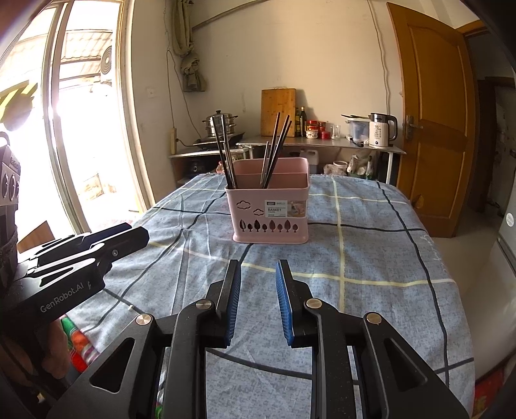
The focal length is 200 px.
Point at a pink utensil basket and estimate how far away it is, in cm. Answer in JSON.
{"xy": [271, 216], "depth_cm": 35.2}
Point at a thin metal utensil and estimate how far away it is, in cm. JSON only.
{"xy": [233, 178], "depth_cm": 36.5}
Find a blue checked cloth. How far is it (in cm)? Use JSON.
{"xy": [368, 256], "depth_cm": 30.1}
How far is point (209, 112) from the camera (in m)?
1.756
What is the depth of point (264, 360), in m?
0.181
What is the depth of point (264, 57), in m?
1.352
